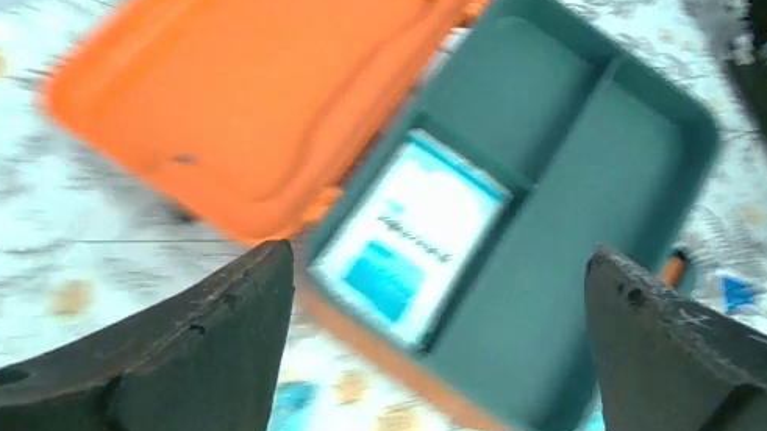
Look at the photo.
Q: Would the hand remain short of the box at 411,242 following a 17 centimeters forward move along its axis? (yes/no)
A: No
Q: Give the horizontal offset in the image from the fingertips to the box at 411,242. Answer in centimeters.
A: 1.4 centimeters to the left
